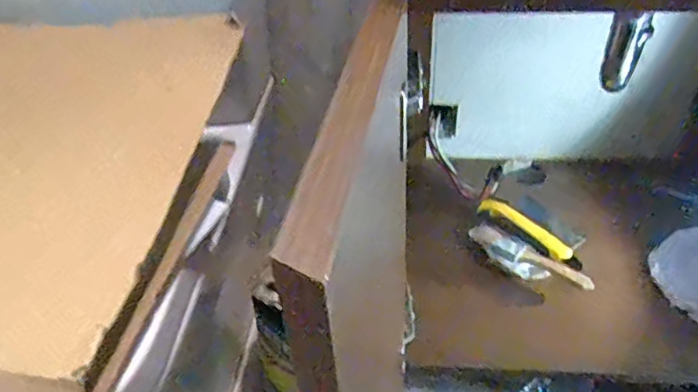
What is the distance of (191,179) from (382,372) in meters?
0.47

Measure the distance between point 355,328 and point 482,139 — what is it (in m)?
0.38

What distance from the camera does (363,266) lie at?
0.89 meters

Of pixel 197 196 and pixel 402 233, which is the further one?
pixel 402 233

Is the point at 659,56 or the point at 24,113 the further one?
the point at 24,113

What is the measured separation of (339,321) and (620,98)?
1.639ft

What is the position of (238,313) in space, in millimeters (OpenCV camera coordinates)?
(-169, 178, 880)

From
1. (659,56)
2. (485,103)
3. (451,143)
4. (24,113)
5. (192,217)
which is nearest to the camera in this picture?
(192,217)

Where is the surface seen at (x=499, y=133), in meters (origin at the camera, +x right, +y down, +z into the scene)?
(0.249, -0.103, 0.957)

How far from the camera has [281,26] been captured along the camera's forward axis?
33.05 inches

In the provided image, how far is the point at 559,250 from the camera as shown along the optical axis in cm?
78.3

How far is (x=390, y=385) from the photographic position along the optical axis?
34.23 inches

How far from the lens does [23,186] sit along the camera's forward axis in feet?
2.22

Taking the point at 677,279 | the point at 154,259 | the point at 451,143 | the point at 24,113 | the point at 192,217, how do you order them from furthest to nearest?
the point at 451,143, the point at 677,279, the point at 24,113, the point at 192,217, the point at 154,259

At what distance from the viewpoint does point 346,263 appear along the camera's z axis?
88.5cm

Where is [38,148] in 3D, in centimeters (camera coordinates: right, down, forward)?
(-37.2, -5.7, 69.7)

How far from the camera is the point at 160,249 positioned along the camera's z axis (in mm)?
508

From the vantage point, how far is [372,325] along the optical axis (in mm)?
885

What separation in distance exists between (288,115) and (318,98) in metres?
0.05

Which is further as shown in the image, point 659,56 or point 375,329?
point 375,329

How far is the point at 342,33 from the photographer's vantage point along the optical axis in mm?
882

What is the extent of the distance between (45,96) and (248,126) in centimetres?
25.6

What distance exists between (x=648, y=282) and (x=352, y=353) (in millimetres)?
444
